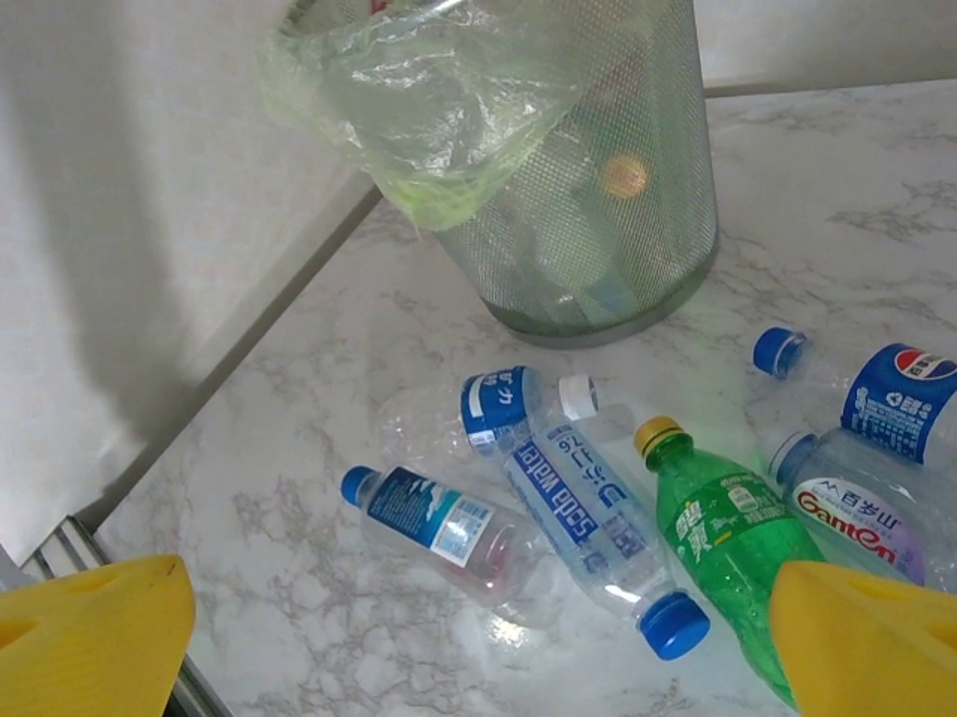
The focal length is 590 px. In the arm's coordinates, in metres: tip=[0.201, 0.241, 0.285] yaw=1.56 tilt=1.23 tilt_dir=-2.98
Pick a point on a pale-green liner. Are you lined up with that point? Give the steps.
Pale-green liner: at (434, 105)
Spot straight below the gripper: below the image
Offset right in the image ≈ -0.038 m
Offset up in the image ≈ 0.268 m
Image right, in the arm's axes = (cos(yaw), sin(yaw)) = (cos(1.56), sin(1.56)) = (0.011, 1.000)
Image up, in the arm's axes = (-sin(yaw), cos(yaw)) = (-1.000, 0.011)
Move = offset right × image right + offset up × image up = -0.038 × (0.011, 1.000) + 0.268 × (-1.000, 0.011) = (-0.268, -0.035) m
Target = tip + move = (0.201, 0.241) + (-0.268, -0.035) = (-0.067, 0.206) m
Distance to move = √((-0.268)² + (-0.035)²) = 0.270 m
Lined up (within 0.02 m)? 0.270 ≥ 0.02, so no
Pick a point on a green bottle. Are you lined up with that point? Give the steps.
Green bottle: at (725, 545)
Spot straight below the gripper: below the image
Offset right in the image ≈ 0.030 m
Offset up in the image ≈ 0.093 m
Image right, in the arm's axes = (cos(yaw), sin(yaw)) = (cos(1.56), sin(1.56)) = (0.011, 1.000)
Image up, in the arm's axes = (-sin(yaw), cos(yaw)) = (-1.000, 0.011)
Move = offset right × image right + offset up × image up = 0.030 × (0.011, 1.000) + 0.093 × (-1.000, 0.011) = (-0.093, 0.031) m
Target = tip + move = (0.201, 0.241) + (-0.093, 0.031) = (0.108, 0.272) m
Distance to move = √((-0.093)² + 0.031²) = 0.098 m
Lined up (within 0.02 m)? 0.098 ≥ 0.02, so no
